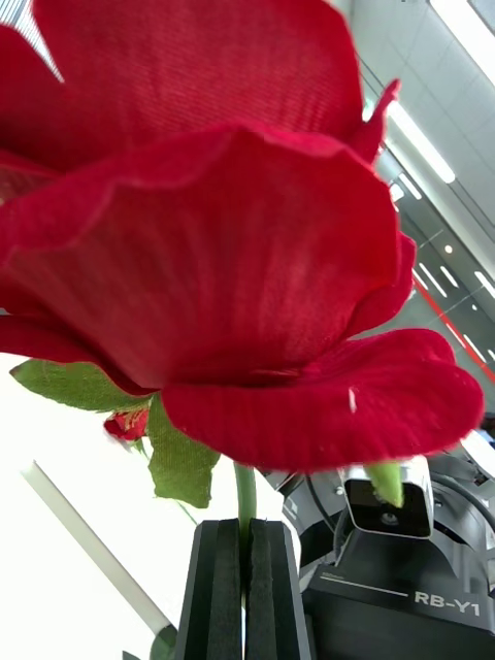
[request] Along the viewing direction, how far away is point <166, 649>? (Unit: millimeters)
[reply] Roughly 508 millimeters.
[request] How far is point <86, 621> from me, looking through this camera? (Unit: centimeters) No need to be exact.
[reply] 46 centimeters, roughly.
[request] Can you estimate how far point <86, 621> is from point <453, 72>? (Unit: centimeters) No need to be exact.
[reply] Roughly 418 centimeters.
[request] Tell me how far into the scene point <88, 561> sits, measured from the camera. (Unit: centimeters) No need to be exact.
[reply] The depth is 50 centimeters.
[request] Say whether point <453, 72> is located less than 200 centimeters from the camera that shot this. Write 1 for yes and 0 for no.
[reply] 0
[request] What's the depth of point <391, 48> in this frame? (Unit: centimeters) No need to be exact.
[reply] About 380 centimeters.
